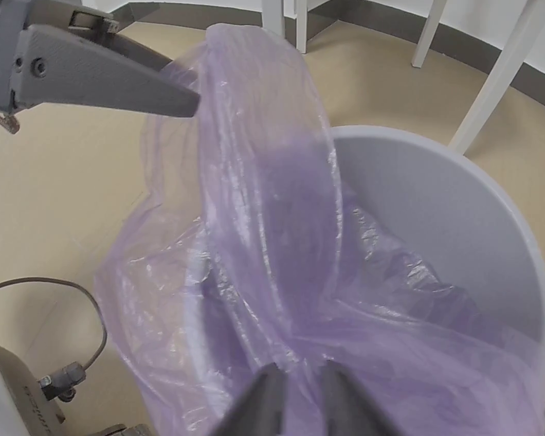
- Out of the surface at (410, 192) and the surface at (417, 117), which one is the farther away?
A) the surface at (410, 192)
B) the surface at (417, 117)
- B
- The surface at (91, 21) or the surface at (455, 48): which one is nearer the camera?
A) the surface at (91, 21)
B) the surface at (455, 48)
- A
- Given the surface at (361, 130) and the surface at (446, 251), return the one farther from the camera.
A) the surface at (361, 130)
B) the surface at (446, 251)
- B
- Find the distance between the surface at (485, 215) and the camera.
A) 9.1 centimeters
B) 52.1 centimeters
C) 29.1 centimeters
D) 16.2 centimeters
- D
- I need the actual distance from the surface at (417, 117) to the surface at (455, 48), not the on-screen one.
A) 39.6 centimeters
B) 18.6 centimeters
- A
